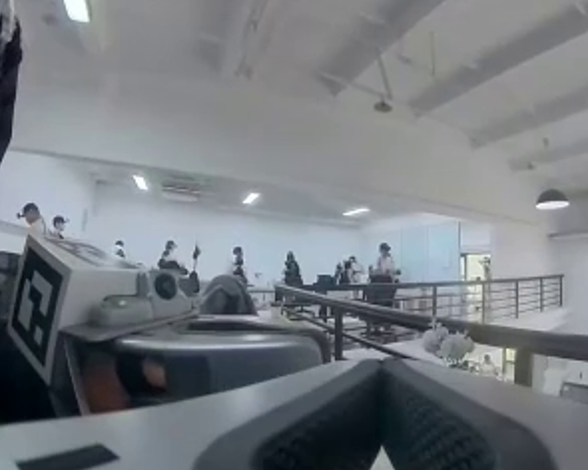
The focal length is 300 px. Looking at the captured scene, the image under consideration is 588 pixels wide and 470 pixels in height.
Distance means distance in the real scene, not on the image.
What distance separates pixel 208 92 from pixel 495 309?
6.17 meters

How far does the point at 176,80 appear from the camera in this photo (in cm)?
338.1

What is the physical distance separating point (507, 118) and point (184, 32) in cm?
486.4

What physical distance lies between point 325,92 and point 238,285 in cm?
305.1

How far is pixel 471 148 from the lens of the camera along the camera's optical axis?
15.364ft

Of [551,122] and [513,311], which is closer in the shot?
[551,122]

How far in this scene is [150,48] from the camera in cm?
312.4

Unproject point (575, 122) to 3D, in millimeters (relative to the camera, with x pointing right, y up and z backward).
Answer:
(4355, 1805, -3202)

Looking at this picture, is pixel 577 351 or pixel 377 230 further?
pixel 377 230

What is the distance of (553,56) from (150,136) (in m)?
4.82

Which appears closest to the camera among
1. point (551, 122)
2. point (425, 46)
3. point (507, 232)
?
point (425, 46)

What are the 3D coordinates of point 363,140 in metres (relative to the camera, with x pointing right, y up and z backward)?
(0.953, 1.355, -4.064)

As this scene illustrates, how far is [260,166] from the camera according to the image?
3.66 meters

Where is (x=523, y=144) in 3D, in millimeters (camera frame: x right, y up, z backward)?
(4136, 1682, -4293)

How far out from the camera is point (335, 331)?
7.075 feet

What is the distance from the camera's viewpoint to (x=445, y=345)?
0.80 meters

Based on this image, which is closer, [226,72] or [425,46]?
[425,46]

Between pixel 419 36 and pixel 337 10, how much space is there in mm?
994

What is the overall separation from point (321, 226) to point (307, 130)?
10.382ft

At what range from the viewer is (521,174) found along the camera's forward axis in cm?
509.1

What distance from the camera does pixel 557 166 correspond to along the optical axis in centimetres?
449.0

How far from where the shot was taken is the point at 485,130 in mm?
4370

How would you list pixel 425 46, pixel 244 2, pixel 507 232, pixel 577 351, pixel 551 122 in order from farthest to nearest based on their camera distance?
pixel 507 232
pixel 551 122
pixel 425 46
pixel 244 2
pixel 577 351
